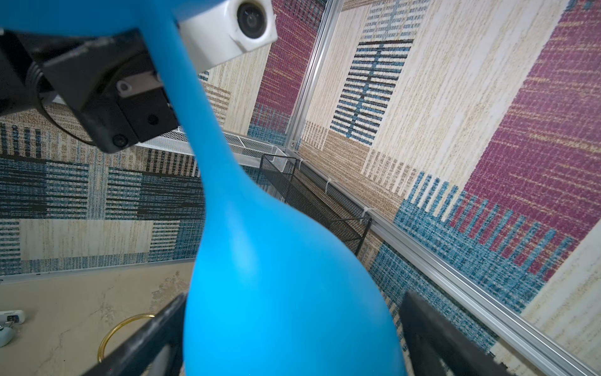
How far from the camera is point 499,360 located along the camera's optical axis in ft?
1.050

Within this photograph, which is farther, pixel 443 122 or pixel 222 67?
pixel 222 67

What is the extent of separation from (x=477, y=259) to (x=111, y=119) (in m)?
0.473

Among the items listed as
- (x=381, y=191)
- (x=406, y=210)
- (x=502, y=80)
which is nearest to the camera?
(x=502, y=80)

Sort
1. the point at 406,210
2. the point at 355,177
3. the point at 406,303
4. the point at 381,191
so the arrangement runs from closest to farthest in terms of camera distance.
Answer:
the point at 406,303 → the point at 406,210 → the point at 381,191 → the point at 355,177

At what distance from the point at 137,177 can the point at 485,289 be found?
77.6 centimetres

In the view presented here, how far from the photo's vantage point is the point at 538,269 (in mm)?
291

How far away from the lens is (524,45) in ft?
1.003

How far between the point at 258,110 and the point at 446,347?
67.1 cm

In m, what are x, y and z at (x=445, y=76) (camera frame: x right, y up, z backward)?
(0.261, 0.187, -0.385)

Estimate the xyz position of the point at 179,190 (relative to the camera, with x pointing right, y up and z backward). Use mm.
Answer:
(-363, -8, -633)

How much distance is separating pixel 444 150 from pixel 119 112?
0.446 meters

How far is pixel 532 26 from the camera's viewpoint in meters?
0.300

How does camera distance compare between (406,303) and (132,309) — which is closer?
(406,303)

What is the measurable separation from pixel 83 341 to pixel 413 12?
0.903m

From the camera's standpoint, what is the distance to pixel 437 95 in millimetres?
394

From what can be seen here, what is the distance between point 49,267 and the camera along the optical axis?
1.765ft

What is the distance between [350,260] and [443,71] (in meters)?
0.454

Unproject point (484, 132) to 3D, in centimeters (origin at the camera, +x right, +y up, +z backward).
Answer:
(29.0, 8.1, -33.7)

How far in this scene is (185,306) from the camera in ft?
0.287

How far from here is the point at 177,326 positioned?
0.271 feet

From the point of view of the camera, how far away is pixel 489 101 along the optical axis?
1.096ft
